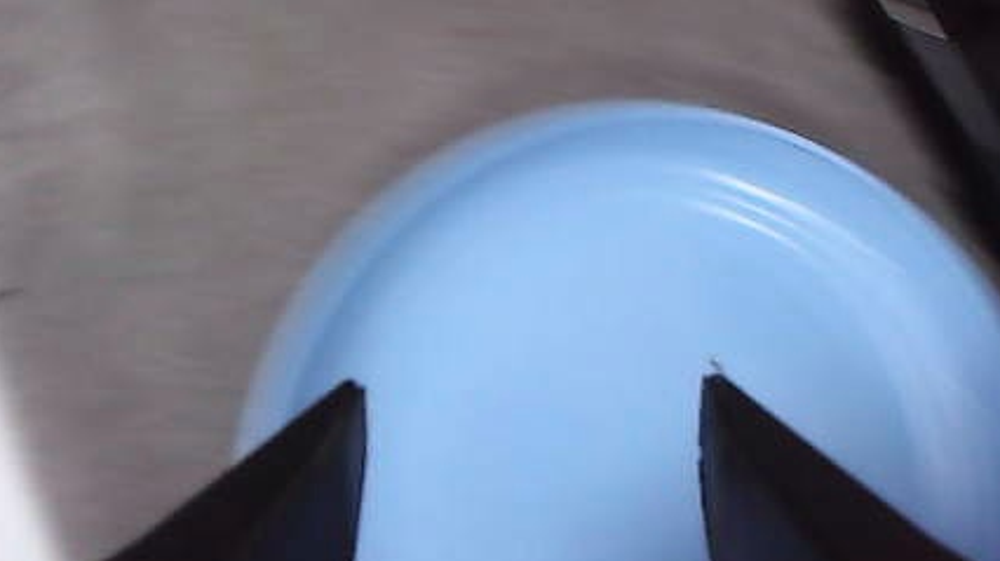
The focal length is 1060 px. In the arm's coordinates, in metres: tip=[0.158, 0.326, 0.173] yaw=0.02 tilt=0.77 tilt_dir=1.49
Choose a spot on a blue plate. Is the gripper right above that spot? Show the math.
Blue plate: pixel (653, 308)
Where the gripper would land: (468, 511)
Offset right in the image: about 0.046 m
Offset up in the image: about 0.051 m
Image right, in the arm's axes = (cos(yaw), sin(yaw)) = (cos(0.02), sin(0.02)) = (1.000, 0.020)
Image up, in the arm's axes = (-sin(yaw), cos(yaw)) = (-0.020, 1.000)
Move = offset right * image right + offset up * image up = 0.046 * (1.000, 0.020) + 0.051 * (-0.020, 1.000) = (0.045, 0.052) m
Target = tip + move = (0.158, 0.326) + (0.045, 0.052) = (0.203, 0.378) m
Distance to move = sqrt(0.045^2 + 0.052^2) = 0.069 m
Lined up (within 0.02 m)? 0.069 >= 0.02, so no
